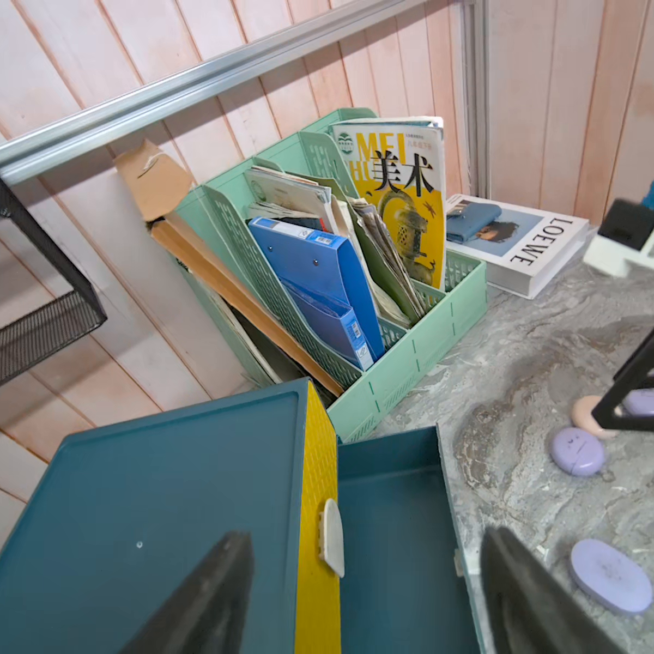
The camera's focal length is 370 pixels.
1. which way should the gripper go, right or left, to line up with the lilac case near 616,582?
Right.
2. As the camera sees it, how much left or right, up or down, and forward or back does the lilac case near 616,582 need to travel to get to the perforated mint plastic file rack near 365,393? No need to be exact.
Left 21 centimeters, up 12 centimeters, forward 15 centimeters.
